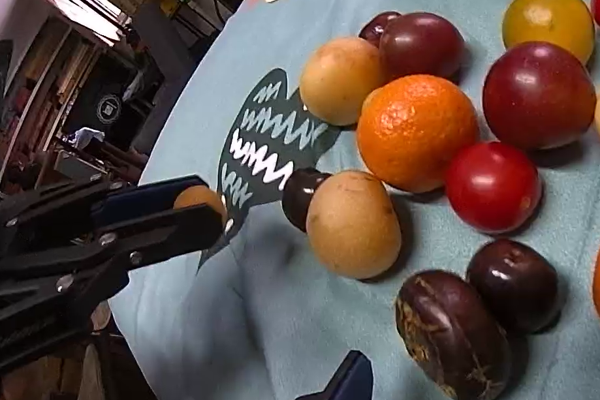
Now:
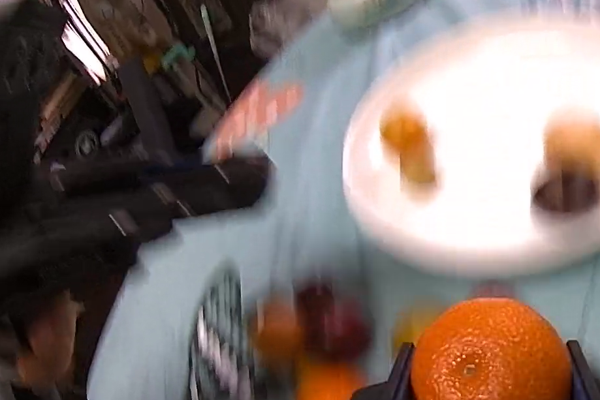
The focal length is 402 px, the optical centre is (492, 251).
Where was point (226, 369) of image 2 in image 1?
[265, 165]
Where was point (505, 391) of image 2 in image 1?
moved
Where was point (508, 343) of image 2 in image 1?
moved
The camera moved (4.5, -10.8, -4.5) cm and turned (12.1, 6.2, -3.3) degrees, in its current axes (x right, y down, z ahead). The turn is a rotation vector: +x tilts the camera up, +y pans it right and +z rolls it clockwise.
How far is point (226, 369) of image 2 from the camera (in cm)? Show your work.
In image 1: (265, 165)
Lens distortion: too large to triangulate
Estimated depth ≈ 25.1 cm
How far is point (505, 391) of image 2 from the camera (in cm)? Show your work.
In image 1: it moved, so can't triangulate
Estimated depth ≈ 9.0 cm
